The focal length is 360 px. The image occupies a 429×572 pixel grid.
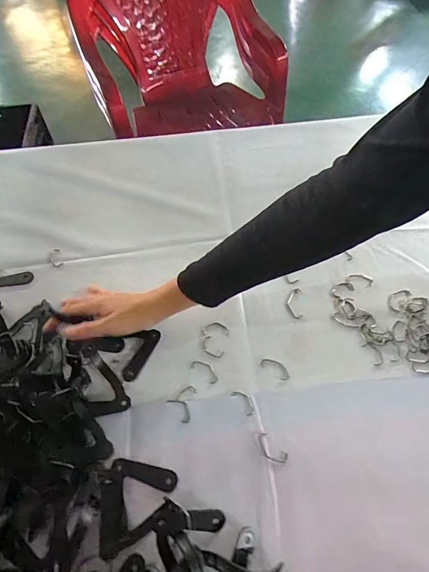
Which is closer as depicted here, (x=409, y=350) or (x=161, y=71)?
(x=409, y=350)

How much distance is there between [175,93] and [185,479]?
3.228 feet

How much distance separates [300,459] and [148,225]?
0.402 m

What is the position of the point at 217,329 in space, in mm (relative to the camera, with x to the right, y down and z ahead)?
(4, 58, 484)

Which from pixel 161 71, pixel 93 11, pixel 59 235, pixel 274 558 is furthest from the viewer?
pixel 161 71

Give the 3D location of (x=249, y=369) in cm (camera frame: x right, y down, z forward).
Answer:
(4.4, 10.6, 45.6)

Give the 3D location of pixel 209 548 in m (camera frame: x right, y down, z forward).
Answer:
(-0.005, 0.259, 0.355)

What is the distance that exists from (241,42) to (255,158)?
66.3 cm

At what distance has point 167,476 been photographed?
1.287 ft

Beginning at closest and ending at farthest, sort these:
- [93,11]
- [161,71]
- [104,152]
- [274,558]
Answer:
[274,558] < [104,152] < [93,11] < [161,71]

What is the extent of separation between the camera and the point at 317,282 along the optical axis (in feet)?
1.695

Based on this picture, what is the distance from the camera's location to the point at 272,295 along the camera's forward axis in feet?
1.652

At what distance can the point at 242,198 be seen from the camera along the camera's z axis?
2.030 ft

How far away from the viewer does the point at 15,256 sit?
1.899ft

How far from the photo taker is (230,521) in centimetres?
36.5

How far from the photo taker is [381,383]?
442 mm

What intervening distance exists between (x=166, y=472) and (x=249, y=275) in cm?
23.5

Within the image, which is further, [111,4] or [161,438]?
[111,4]

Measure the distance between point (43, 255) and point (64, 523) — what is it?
1.238 feet

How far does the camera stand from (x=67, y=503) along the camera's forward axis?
37.1cm

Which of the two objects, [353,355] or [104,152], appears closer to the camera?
[353,355]

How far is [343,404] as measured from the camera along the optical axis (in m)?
0.431
